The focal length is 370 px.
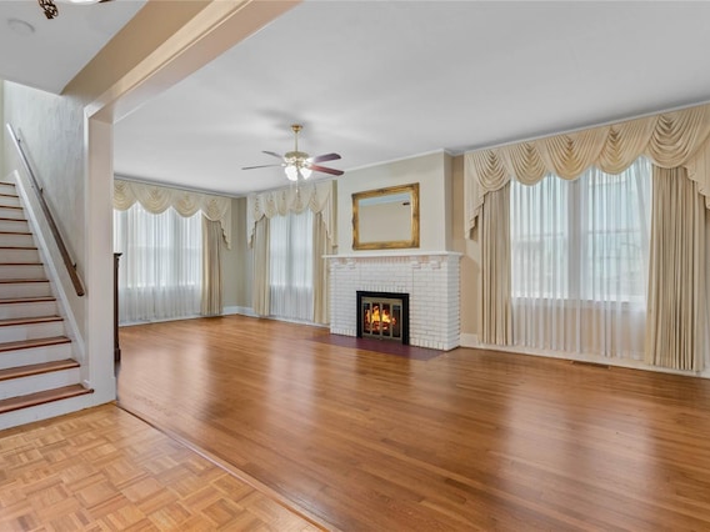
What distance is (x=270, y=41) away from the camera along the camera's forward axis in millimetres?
2674

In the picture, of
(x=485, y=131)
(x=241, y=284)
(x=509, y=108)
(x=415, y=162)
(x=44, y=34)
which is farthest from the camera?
(x=241, y=284)

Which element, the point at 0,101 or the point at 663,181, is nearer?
the point at 663,181

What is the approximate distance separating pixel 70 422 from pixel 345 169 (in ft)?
16.1

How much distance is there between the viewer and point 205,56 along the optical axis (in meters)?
2.17

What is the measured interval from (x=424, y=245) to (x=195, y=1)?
411cm

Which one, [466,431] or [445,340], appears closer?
[466,431]

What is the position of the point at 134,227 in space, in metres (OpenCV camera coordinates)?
(-4.26, -0.74, 7.12)

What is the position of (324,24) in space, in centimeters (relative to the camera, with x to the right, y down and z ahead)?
(-21, -163, 248)

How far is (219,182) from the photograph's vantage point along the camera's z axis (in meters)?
7.33

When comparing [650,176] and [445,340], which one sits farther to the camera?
[445,340]

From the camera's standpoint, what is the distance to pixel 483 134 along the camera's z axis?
460 centimetres

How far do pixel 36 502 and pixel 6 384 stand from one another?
1.50m

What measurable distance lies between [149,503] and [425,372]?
2876 millimetres

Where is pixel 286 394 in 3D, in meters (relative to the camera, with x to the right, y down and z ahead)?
(-0.63, 1.18, 3.40)

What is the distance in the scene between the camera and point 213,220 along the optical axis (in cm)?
822

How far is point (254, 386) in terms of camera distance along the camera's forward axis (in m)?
3.61

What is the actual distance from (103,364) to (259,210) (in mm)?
5339

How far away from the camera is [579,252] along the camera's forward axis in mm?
4462

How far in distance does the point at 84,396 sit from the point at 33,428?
1.25 ft

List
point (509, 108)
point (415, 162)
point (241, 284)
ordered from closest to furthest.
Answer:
1. point (509, 108)
2. point (415, 162)
3. point (241, 284)

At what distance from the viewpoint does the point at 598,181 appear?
4.33m

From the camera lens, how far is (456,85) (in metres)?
3.35
